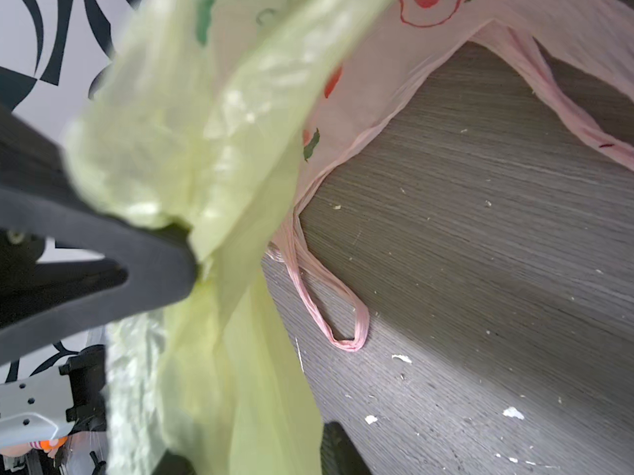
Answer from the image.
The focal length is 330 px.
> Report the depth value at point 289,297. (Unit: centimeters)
35.3 cm.
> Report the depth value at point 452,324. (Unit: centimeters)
26.1 cm.
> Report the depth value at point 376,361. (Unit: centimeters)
29.3 cm.
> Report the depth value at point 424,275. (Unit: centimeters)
27.4 cm.
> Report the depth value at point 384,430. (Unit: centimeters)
28.7 cm.
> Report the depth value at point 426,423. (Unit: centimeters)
26.8 cm.
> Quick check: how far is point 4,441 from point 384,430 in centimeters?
37.2 cm.
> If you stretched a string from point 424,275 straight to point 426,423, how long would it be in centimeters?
10.7 cm.
